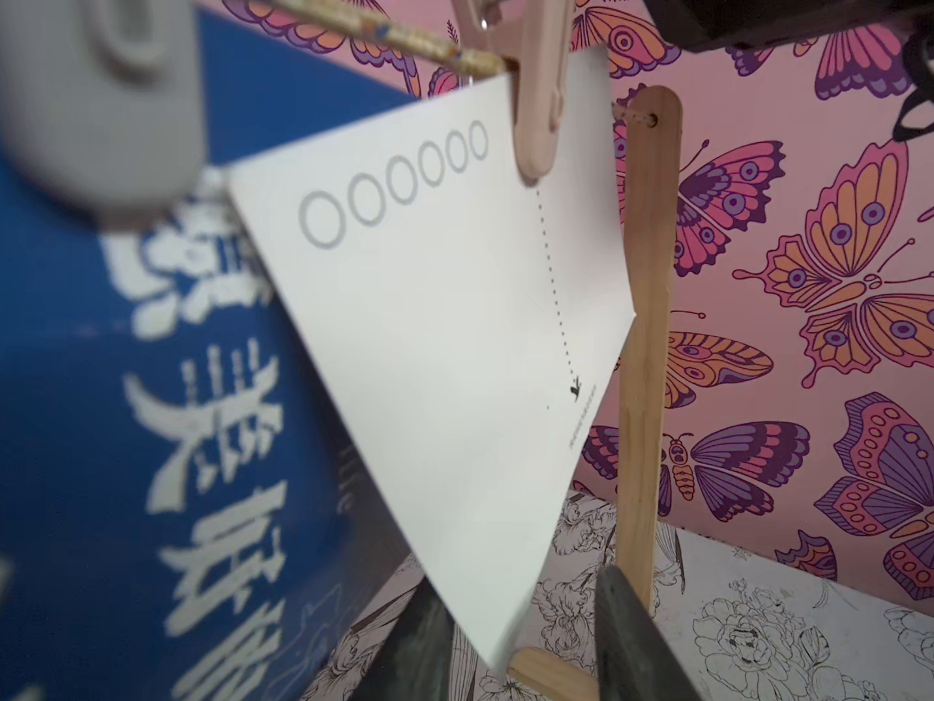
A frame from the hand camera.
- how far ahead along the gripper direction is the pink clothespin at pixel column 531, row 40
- 4.6 centimeters.
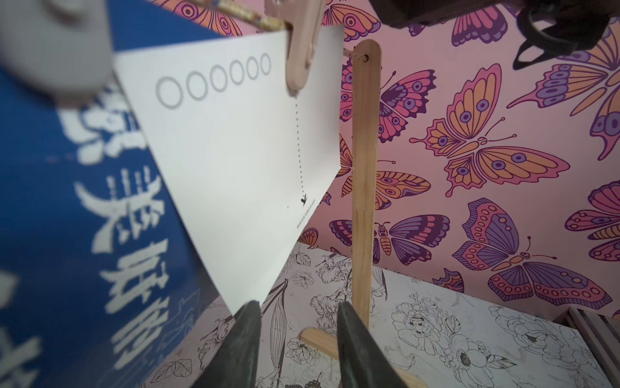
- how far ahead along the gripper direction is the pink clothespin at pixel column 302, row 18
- 4.2 centimeters.
